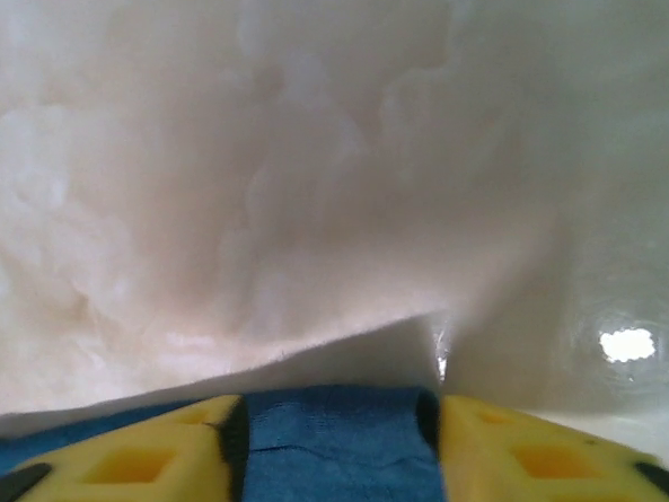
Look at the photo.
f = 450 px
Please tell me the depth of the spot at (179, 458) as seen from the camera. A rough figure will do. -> ~67 mm
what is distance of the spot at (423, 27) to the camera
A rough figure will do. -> ~70 mm
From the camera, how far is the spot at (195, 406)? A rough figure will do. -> ~85 mm
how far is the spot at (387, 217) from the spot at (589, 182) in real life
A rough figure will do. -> ~35 mm
